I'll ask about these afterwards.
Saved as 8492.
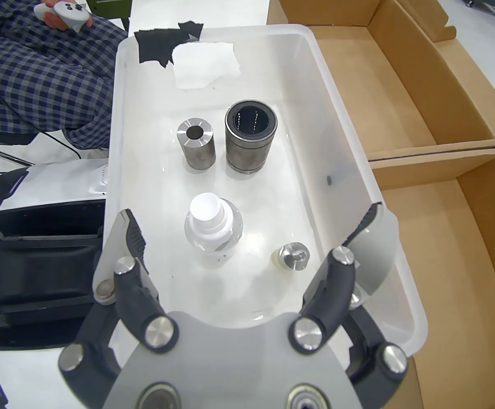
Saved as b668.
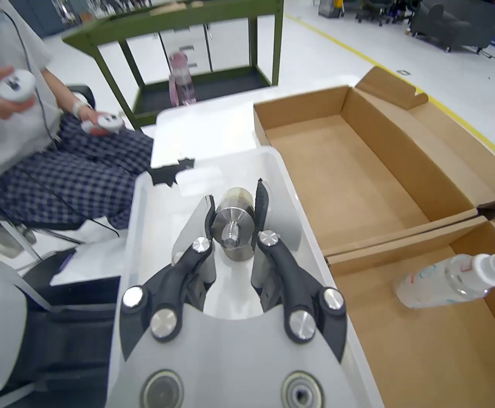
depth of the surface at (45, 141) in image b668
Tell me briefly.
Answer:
It's roughly 50.1 centimetres from the lens.
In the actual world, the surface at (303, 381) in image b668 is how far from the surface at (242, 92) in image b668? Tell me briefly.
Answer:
My estimate is 103.9 centimetres.
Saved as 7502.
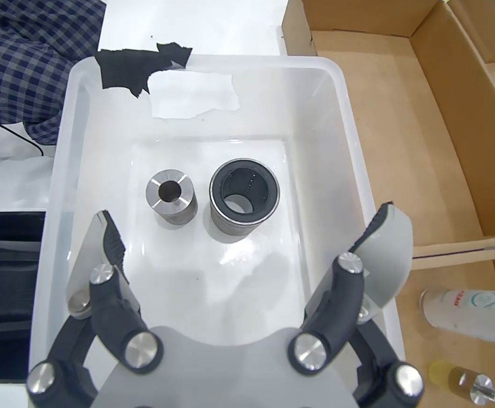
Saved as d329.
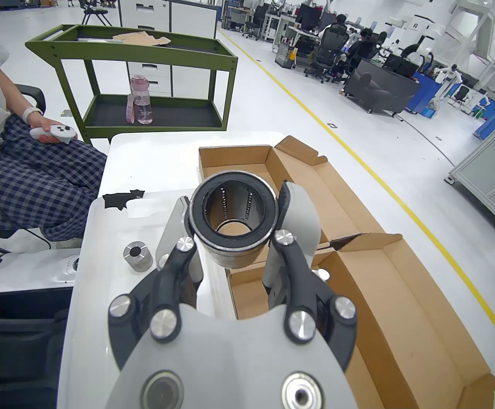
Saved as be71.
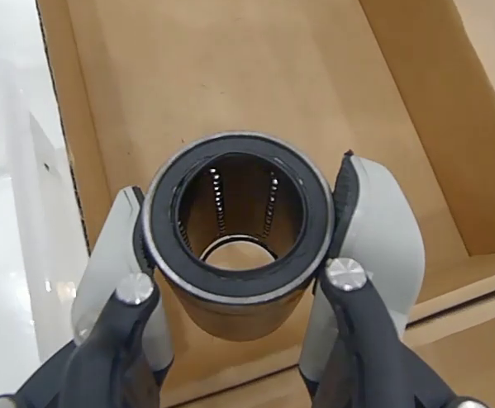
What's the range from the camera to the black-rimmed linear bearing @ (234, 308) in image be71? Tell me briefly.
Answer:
Roughly 9.9 centimetres from the viewpoint.
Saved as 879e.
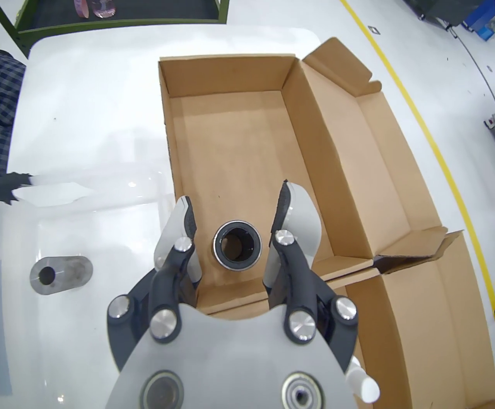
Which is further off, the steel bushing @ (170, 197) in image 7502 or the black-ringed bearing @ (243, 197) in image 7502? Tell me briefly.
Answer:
Looks like the black-ringed bearing.
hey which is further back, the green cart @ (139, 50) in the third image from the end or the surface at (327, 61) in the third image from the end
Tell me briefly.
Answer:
The surface at (327, 61) in the third image from the end, it's more distant.
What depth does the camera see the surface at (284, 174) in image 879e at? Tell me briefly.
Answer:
It's roughly 29.7 centimetres from the lens.
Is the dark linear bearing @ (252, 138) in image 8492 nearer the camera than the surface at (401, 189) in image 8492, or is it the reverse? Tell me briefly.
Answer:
Going with the dark linear bearing @ (252, 138) in image 8492.
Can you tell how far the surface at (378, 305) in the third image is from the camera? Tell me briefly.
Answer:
Close to 8.6 centimetres.
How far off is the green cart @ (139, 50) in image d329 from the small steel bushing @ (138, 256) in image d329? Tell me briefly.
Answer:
I'd say 71.7 centimetres.
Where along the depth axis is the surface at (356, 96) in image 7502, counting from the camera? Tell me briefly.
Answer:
Maybe 28.4 centimetres.
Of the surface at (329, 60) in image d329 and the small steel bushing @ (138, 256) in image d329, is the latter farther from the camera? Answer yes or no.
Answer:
No.
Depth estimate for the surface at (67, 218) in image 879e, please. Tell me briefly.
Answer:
Roughly 23.6 centimetres from the viewpoint.
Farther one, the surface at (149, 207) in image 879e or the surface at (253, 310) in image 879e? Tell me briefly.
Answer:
The surface at (149, 207) in image 879e lies farther out.
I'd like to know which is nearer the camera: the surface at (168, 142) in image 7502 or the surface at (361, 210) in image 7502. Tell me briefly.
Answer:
The surface at (361, 210) in image 7502, it seems.
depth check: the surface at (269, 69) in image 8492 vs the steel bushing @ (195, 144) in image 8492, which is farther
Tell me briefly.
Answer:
the surface at (269, 69) in image 8492
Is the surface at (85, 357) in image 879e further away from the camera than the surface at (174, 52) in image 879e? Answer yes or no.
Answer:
No.
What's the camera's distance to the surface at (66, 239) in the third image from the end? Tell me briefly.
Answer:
It's roughly 58.7 centimetres from the lens.
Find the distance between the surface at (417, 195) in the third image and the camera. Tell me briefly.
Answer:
Approximately 25.8 centimetres.
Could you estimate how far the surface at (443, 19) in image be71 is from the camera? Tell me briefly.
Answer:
The camera is 21.6 centimetres from the surface at (443, 19) in image be71.
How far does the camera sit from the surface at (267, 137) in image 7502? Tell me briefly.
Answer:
Around 25.2 centimetres.
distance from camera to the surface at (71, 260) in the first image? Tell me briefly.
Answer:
About 46.2 centimetres.
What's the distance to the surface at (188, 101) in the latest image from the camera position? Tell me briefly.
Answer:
Close to 30.8 centimetres.
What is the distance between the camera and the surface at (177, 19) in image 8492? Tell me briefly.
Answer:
Estimated at 33.3 centimetres.
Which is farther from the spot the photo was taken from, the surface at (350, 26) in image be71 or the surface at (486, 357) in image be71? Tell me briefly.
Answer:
The surface at (350, 26) in image be71 is more distant.
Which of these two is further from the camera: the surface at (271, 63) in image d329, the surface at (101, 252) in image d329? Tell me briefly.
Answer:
The more distant is the surface at (271, 63) in image d329.
